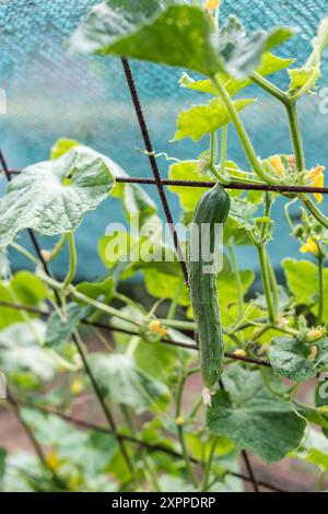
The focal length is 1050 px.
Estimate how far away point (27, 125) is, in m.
1.406
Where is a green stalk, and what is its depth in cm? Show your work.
Location: (182, 428)
Edges: (180, 372), (195, 487)
Span in pixels = sqrt((195 - 180)^2 + (487 - 372)^2) = 116 px
Physical span: about 14.5 cm
Distance = focal length * physical span / span in pixels = 1050 * 14.5 / 116 = 131.2 cm
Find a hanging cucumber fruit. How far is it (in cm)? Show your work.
Location: (208, 282)
Edges: (208, 193), (208, 402)
Span in pixels = 402 - 193 = 209 px
Physical span: about 19.3 cm
Distance = focal length * physical span / span in pixels = 1050 * 19.3 / 209 = 97.0 cm
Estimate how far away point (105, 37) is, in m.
0.809
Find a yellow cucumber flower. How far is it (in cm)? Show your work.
Location: (317, 180)
Edges: (316, 166), (318, 202)
Span in pixels = sqrt((318 - 316)^2 + (202 - 166)^2) = 36 px
Physical span: about 3.4 cm
Distance = focal length * physical span / span in pixels = 1050 * 3.4 / 36 = 99.2 cm
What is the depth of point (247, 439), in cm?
113.3
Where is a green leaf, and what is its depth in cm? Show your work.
Location: (233, 83)
Edges: (182, 86), (292, 61)
Span in pixels = sqrt((292 - 182)^2 + (86 - 61)^2) = 113 px
Physical span: about 10.4 cm
Distance = focal length * physical span / span in pixels = 1050 * 10.4 / 113 = 96.6 cm
